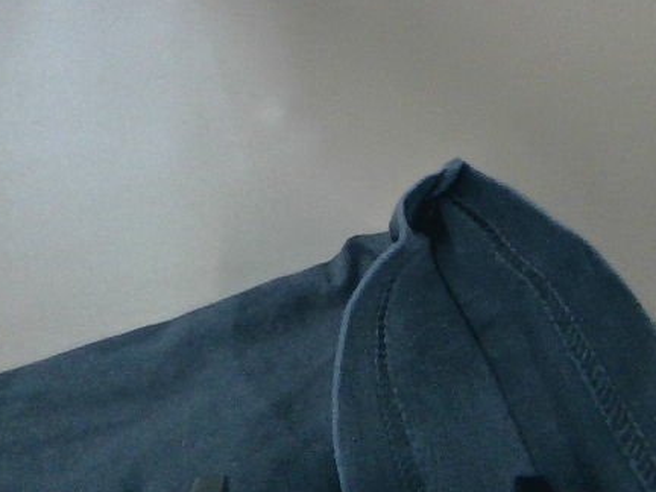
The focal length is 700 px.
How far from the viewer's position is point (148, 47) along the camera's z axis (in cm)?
26.6

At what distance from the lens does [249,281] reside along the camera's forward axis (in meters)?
0.212

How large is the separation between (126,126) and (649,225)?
17.6 centimetres

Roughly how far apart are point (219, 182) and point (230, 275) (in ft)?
0.121

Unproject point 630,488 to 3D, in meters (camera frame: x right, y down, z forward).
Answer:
(0.073, 0.059, 0.171)

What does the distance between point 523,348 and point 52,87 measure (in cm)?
18.9

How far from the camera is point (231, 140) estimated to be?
0.796 ft

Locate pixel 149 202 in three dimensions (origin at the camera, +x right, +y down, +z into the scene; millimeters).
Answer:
(-58, -14, 228)

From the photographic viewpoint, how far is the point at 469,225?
197mm

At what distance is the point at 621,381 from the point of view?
0.582 ft

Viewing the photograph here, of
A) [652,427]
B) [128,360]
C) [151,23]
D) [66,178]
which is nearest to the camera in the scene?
[652,427]

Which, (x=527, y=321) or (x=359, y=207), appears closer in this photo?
(x=527, y=321)

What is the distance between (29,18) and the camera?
0.275 metres

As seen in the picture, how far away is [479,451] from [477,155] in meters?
0.100

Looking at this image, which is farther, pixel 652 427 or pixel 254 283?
pixel 254 283

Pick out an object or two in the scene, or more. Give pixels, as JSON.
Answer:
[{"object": "stitched hem band", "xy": [368, 397]}]

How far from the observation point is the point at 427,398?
0.184 metres

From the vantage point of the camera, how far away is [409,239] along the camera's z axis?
0.637ft
